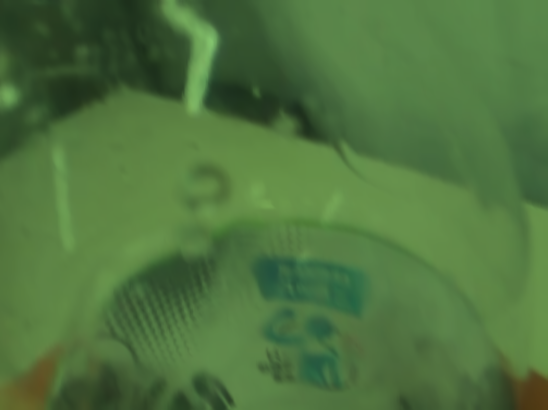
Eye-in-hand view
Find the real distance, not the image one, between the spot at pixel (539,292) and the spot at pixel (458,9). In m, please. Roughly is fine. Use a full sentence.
Between the spot at pixel (539,292) and the spot at pixel (458,9), the distance is 0.24 m.
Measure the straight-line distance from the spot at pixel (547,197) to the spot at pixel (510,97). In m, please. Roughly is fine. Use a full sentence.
The straight-line distance between the spot at pixel (547,197) and the spot at pixel (510,97) is 0.11 m.
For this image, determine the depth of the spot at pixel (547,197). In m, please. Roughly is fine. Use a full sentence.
The distance between the camera and the spot at pixel (547,197) comes out to 0.52 m.
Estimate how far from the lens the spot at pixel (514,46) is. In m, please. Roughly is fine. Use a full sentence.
Along the camera's viewing axis, the spot at pixel (514,46) is 0.45 m out.
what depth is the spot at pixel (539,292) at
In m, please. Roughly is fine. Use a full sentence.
From the look of it, the spot at pixel (539,292) is 0.40 m from the camera.
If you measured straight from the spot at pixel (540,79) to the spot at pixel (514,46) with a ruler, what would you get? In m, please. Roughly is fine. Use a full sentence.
distance from the spot at pixel (540,79) to the spot at pixel (514,46) is roughly 0.04 m
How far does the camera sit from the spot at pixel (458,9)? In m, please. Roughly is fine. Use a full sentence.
The distance between the lens and the spot at pixel (458,9) is 0.45 m.
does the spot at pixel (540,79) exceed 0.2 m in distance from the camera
Yes.
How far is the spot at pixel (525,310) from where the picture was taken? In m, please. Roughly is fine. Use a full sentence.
In this image, the depth of the spot at pixel (525,310) is roughly 0.39 m.
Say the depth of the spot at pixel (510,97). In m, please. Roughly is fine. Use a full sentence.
The estimated depth of the spot at pixel (510,97) from the camera is 0.48 m.
